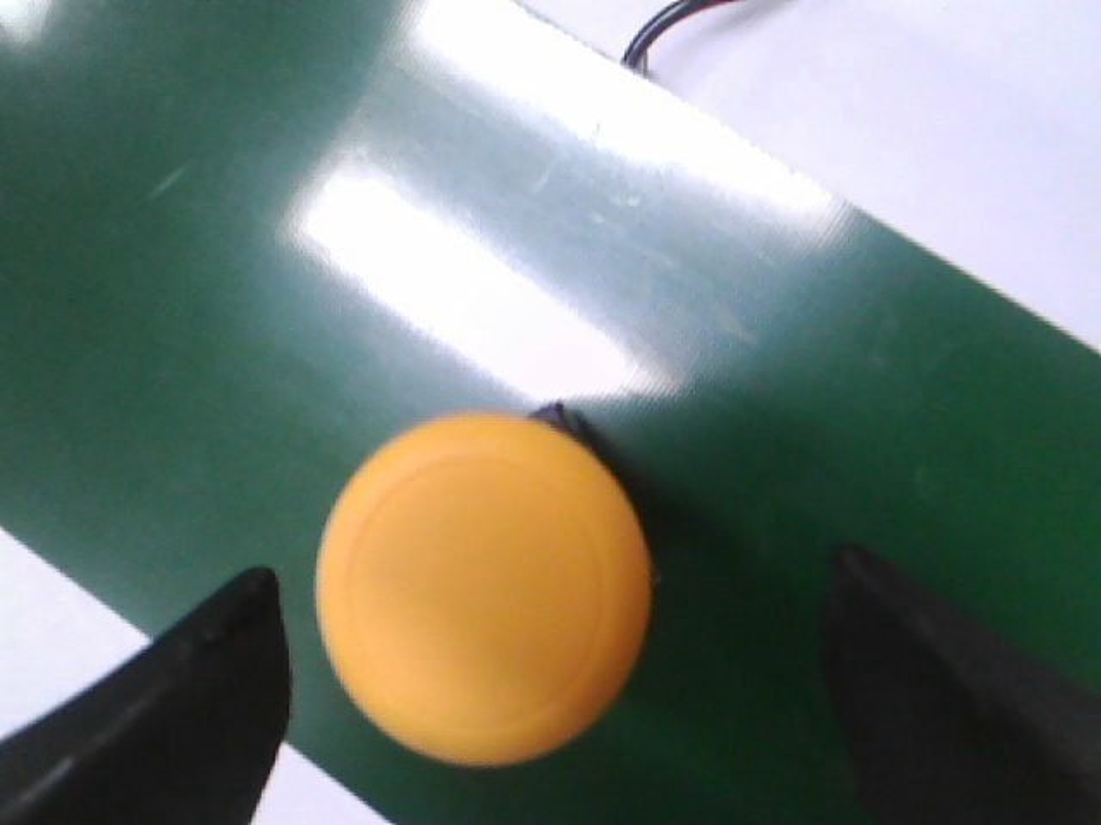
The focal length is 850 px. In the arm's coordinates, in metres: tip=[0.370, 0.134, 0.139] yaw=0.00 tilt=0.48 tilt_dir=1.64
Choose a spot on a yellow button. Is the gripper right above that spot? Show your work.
Yellow button: pixel (485, 585)
Spot straight below the gripper: (566, 624)
Error right in the picture: about -0.008 m
Error up in the picture: about 0.007 m
Picture right, in the arm's axes = (cos(yaw), sin(yaw)) = (cos(0.00), sin(0.00)) = (1.000, 0.000)
Picture up, in the arm's axes = (-sin(yaw), cos(yaw)) = (0.000, 1.000)
Move = error right * picture right + error up * picture up = -0.008 * (1.000, 0.000) + 0.007 * (0.000, 1.000) = (-0.008, 0.007) m
Target = tip + move = (0.370, 0.134) + (-0.008, 0.007) = (0.362, 0.141) m
Distance to move = sqrt((-0.008)^2 + 0.007^2) = 0.011 m
Lined up (within 0.02 m)? 0.011 < 0.02, so yes
